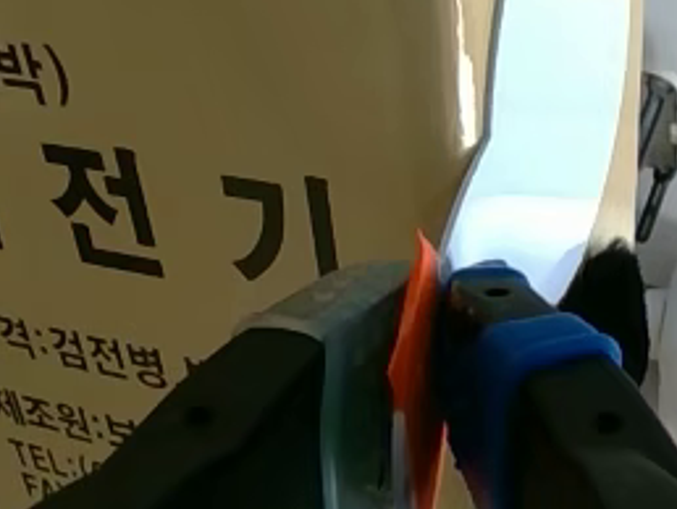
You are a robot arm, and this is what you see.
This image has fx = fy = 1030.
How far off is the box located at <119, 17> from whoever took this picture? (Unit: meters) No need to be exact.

0.13

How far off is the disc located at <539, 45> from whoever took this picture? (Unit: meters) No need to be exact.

0.14

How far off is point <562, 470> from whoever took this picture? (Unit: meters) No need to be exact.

0.08

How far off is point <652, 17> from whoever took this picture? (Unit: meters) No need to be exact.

2.02

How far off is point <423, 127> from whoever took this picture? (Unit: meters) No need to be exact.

0.12

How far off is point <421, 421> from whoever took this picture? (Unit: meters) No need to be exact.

0.12

